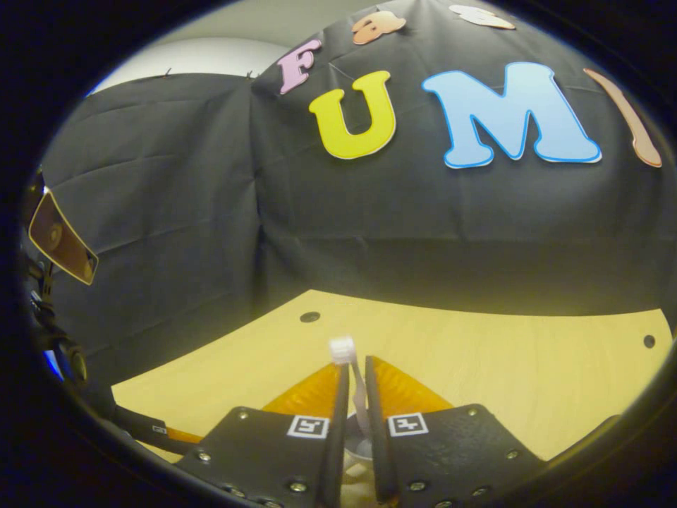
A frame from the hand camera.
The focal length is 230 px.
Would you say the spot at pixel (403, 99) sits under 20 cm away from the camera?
No
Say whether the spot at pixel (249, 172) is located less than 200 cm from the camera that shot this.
Yes
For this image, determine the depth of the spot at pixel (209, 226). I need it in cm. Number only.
83.6
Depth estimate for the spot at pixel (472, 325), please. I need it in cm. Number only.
38.7
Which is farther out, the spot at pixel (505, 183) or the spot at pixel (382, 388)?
spot at pixel (505, 183)
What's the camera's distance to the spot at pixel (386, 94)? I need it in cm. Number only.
48.1
